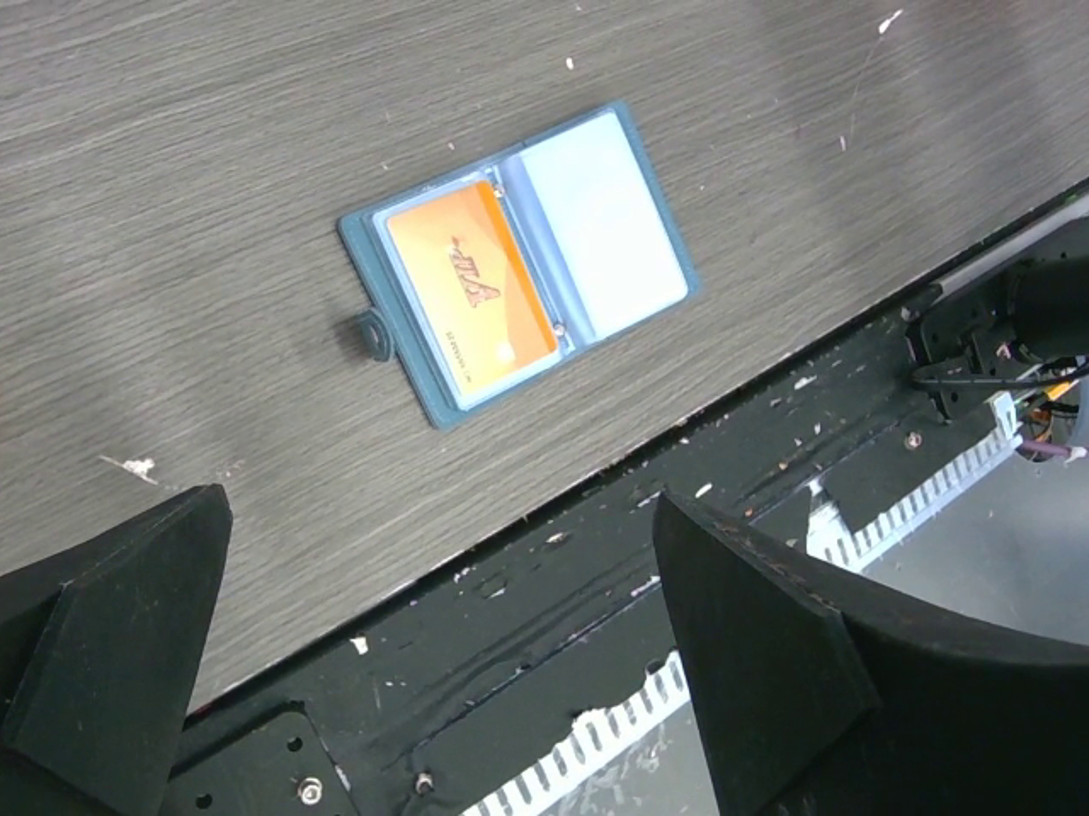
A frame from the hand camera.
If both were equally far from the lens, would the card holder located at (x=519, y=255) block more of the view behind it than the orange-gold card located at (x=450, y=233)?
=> Yes.
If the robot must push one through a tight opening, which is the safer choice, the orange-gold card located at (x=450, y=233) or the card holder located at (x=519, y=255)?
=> The orange-gold card.
